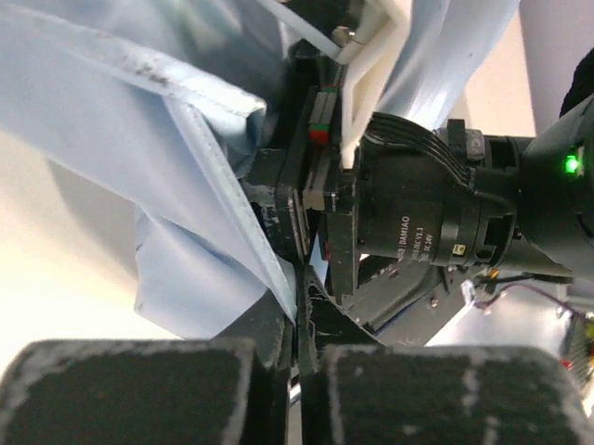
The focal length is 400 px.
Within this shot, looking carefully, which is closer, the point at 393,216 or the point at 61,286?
the point at 393,216

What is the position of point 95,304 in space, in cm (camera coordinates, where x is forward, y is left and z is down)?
(26.1, 13.2, 5.4)

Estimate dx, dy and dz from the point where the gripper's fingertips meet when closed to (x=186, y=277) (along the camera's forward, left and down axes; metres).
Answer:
(0.061, 0.058, 0.011)

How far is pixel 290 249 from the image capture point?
13.4 centimetres

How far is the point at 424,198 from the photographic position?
5.92 inches

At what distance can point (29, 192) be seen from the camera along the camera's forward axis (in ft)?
0.777

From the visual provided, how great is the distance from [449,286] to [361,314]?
166 mm

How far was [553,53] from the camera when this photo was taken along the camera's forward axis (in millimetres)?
665

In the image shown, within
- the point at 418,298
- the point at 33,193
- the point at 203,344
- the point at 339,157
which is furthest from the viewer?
the point at 418,298

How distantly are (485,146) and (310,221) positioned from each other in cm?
7.9

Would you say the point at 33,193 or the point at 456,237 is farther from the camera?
the point at 33,193

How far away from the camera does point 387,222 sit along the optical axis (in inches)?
6.17

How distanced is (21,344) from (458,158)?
0.261 meters

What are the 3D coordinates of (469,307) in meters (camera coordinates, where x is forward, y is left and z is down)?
(0.548, -0.239, 0.118)

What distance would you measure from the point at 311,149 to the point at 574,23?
2.387ft

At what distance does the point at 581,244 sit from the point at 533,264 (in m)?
0.040

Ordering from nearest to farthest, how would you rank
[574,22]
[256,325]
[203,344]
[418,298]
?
[203,344]
[256,325]
[418,298]
[574,22]

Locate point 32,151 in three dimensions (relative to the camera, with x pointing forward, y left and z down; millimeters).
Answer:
(237, 158, -42)

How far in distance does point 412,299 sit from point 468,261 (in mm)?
322

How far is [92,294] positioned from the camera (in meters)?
0.260

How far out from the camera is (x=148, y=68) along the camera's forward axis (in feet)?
0.316

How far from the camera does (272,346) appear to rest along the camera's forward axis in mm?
75

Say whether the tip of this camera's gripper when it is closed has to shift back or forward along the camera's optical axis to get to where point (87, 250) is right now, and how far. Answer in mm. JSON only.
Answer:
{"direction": "forward", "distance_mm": 108}

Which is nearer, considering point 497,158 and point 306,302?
point 306,302

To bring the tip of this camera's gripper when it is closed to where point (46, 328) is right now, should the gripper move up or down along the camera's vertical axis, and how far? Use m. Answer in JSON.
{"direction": "down", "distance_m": 0.047}

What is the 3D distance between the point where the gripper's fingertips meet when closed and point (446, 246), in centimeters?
6.0

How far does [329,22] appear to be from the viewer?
0.106 meters
